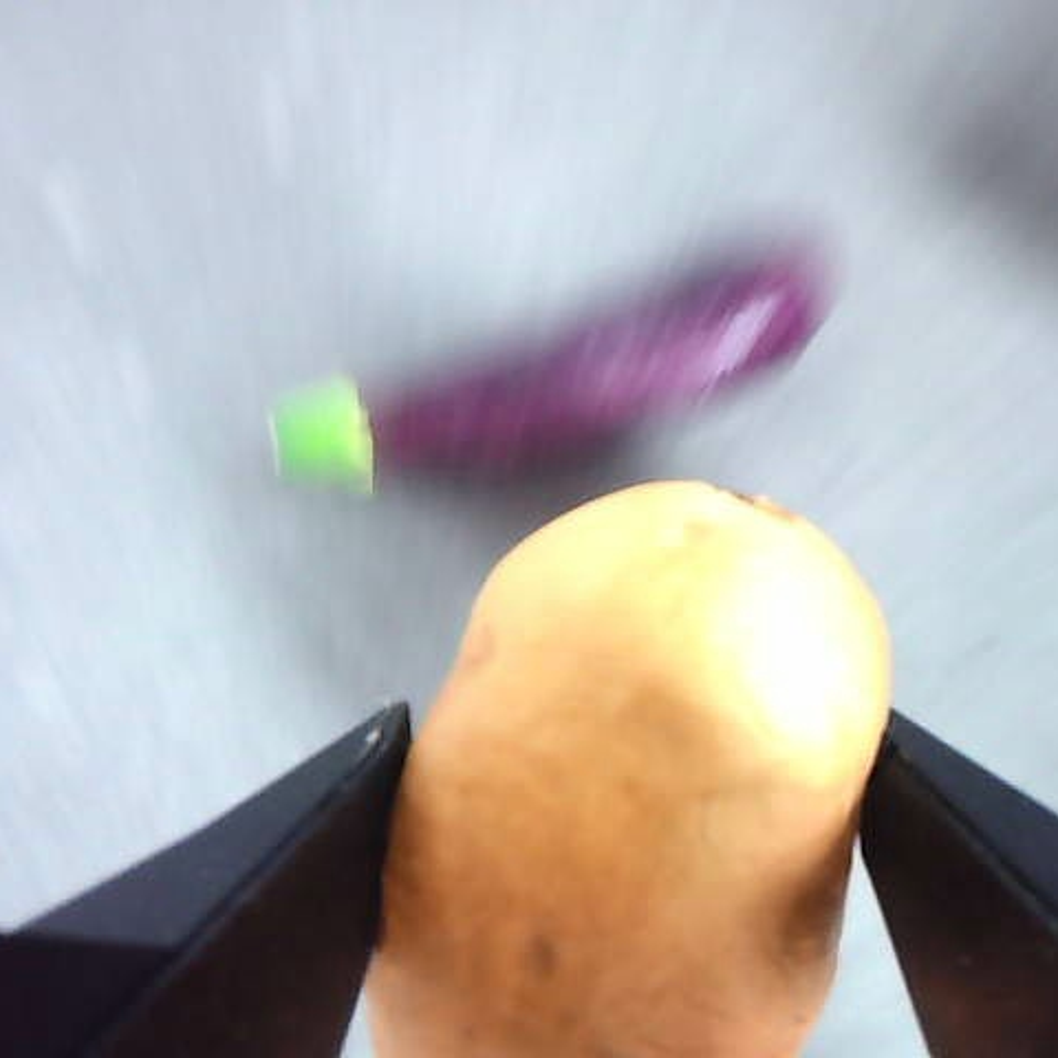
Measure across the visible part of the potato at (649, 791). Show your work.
Physical span: about 4.9 cm
Opposite edges: (413, 743), (854, 834)
Apparent span = sqrt((854 - 413)^2 + (834 - 743)^2) = 450 px
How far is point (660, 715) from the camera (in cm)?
9.4
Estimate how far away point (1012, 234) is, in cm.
33.7
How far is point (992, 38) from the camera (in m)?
0.356
